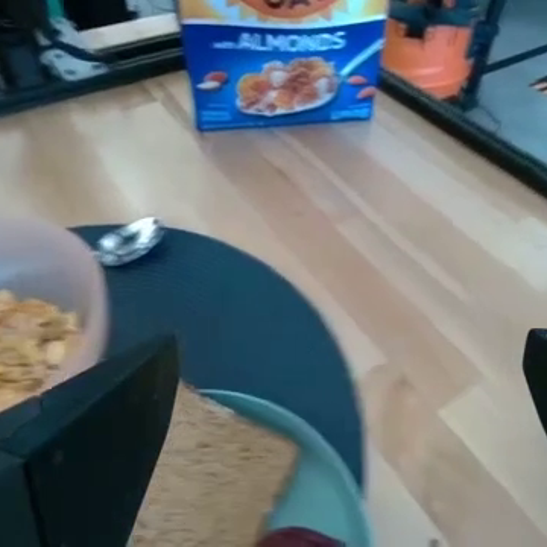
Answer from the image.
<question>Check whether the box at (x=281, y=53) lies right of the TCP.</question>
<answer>No</answer>
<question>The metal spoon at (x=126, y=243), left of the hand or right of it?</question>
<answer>Left</answer>
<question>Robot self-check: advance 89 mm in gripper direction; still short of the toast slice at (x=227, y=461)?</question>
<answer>Yes</answer>
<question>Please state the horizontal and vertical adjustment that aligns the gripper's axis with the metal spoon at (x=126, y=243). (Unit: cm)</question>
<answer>15.4 cm left / 6.6 cm down</answer>
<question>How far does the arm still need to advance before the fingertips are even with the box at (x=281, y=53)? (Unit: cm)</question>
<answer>About 42.9 cm</answer>
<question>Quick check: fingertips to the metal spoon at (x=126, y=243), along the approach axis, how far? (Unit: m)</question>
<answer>About 0.284 m</answer>
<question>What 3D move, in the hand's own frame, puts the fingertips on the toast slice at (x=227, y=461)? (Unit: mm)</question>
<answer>52 mm left / 136 mm down / 118 mm forward</answer>
